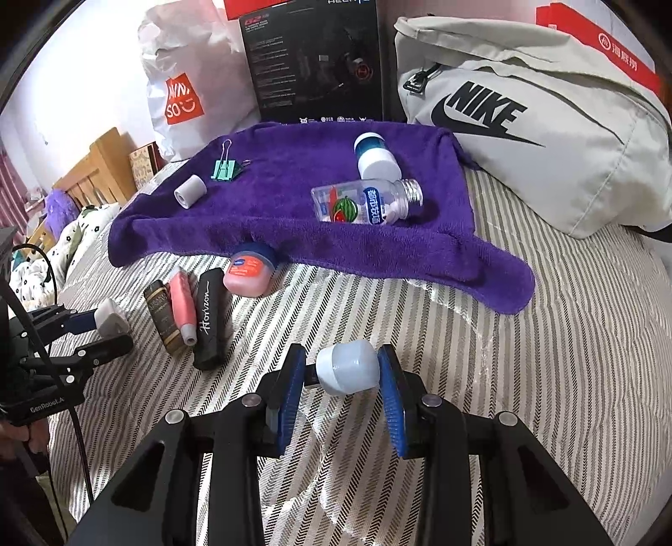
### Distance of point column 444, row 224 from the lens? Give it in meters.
0.157 meters

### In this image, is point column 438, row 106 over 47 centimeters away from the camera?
No

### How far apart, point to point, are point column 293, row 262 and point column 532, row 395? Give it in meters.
0.180 meters

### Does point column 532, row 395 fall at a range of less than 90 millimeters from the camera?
No

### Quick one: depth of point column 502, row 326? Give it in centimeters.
13.7 centimeters

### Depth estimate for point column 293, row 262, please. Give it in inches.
7.2 inches

